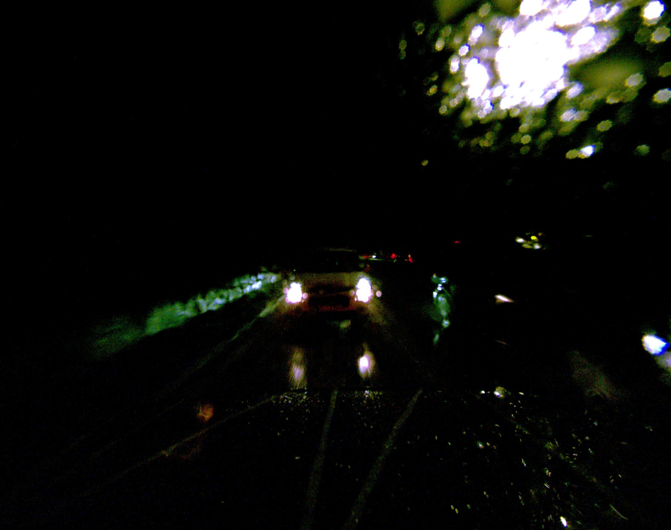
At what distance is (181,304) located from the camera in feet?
16.2

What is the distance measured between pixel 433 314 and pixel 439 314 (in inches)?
5.5

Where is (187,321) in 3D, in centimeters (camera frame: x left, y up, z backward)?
(297, -113, -509)

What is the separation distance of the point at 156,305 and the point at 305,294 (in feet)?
8.38

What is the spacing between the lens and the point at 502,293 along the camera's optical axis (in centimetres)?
317

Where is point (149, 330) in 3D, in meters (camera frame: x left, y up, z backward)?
(2.96, -1.04, -4.04)

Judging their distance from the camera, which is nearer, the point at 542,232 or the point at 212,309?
the point at 212,309

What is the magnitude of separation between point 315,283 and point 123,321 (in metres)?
3.16

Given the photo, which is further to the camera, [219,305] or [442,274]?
[219,305]

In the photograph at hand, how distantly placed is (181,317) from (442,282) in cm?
518

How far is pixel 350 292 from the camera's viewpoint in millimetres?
5117

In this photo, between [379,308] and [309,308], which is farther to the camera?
[379,308]

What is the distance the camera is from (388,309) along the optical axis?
24.5 feet

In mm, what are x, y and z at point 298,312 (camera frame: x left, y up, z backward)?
(730, -934, -5027)

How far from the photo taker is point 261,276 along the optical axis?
10.4 m

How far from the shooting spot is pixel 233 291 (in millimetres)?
7632

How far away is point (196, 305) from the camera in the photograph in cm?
532

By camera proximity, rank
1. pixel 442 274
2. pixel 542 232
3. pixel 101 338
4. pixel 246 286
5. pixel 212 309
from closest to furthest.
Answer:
pixel 101 338
pixel 442 274
pixel 212 309
pixel 246 286
pixel 542 232

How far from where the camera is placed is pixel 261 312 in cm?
711

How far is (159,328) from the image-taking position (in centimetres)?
429

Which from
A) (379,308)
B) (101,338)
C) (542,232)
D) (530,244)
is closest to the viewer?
(101,338)

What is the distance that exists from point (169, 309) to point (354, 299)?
3.60 m

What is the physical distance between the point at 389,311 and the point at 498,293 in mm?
4394
